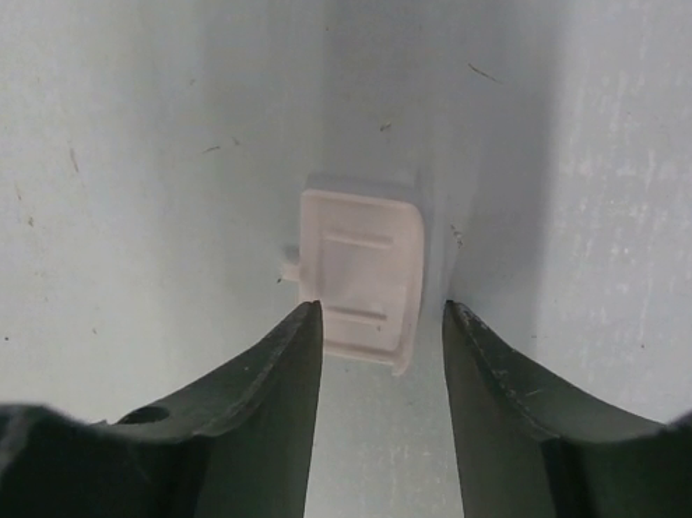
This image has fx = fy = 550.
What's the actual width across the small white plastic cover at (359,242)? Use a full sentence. The real-world width of the small white plastic cover at (359,242) is close to 1.4 in.
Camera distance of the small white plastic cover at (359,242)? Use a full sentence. The z-distance from the camera to the small white plastic cover at (359,242) is 6.0 in.
